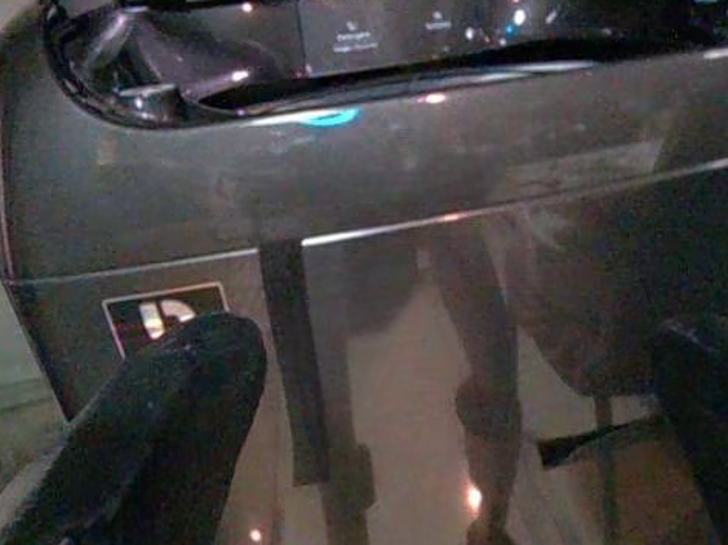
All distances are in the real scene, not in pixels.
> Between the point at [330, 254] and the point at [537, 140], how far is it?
3.5 inches.
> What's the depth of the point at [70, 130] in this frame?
8.2 inches.
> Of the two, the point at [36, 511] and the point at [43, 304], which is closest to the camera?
The point at [36, 511].
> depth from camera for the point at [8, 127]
8.5 inches.
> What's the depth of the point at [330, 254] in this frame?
9.1 inches.
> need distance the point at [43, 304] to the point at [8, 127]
2.3 inches.
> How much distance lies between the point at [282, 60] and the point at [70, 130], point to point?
16.0 inches.
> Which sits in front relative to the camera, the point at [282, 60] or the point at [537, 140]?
The point at [537, 140].
